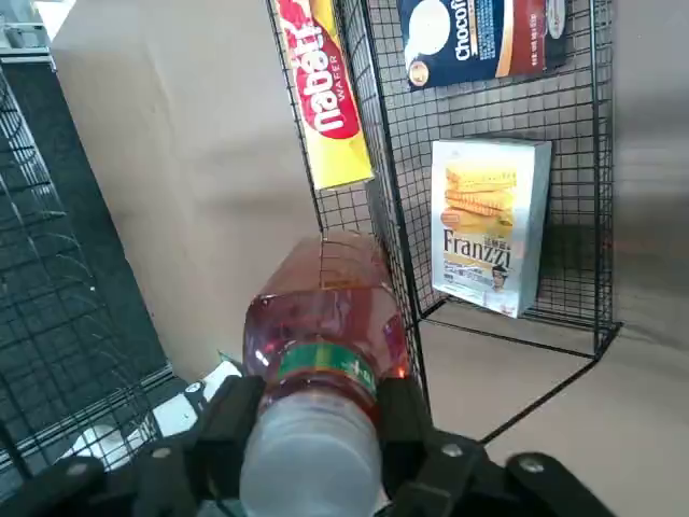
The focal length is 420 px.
Q: What width must the gripper clear to close on the white Franzzi box? [inches]
A: 4.1 inches
Q: Determine the distance from the white Franzzi box at column 487, row 221 to the white cap at column 312, row 459. [inches]
A: 12.5 inches
Q: The white Franzzi box — real length? [inches]
A: 6.2 inches
Q: Please report the distance between the lens and the white cap. [inches]
A: 3.9 inches
